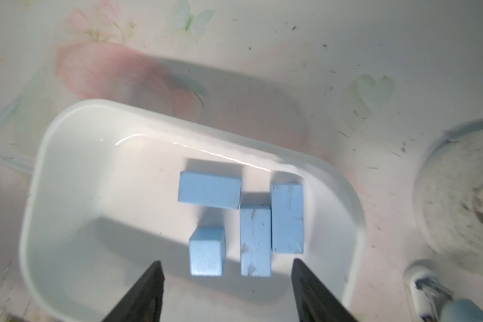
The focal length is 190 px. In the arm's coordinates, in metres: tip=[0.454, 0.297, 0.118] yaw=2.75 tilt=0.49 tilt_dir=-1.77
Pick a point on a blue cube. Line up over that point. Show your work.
Blue cube: pixel (208, 239)
Spot straight below the gripper: (234, 214)
Offset right in the image: about -0.022 m
Offset up in the image: about -0.015 m
Image right, in the arm's axes = (cos(yaw), sin(yaw)) = (cos(2.75), sin(2.75)) = (-0.924, 0.382)
Image up, in the arm's axes = (-sin(yaw), cos(yaw)) = (-0.382, -0.924)
Move = offset right * image right + offset up * image up = -0.022 * (-0.924, 0.382) + (-0.015) * (-0.382, -0.924) = (0.026, 0.005) m
Goal = tip + move = (0.454, 0.297) + (0.026, 0.005) = (0.480, 0.302) m
Distance to move = sqrt(0.026^2 + 0.005^2) = 0.026 m
Already lined up (within 0.02 m)? 0.026 >= 0.02, so no
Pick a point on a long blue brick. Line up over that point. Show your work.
Long blue brick: pixel (286, 192)
Spot straight below the gripper: (234, 214)
Offset right in the image: about 0.048 m
Offset up in the image: about 0.024 m
Image right, in the arm's axes = (cos(yaw), sin(yaw)) = (cos(2.75), sin(2.75)) = (-0.924, 0.382)
Image up, in the arm's axes = (-sin(yaw), cos(yaw)) = (-0.382, -0.924)
Move = offset right * image right + offset up * image up = 0.048 * (-0.924, 0.382) + 0.024 * (-0.382, -0.924) = (-0.054, -0.004) m
Goal = tip + move = (0.454, 0.297) + (-0.054, -0.004) = (0.400, 0.293) m
Distance to move = sqrt((-0.054)^2 + (-0.004)^2) = 0.054 m
Already lined up (within 0.02 m)? 0.054 >= 0.02, so no
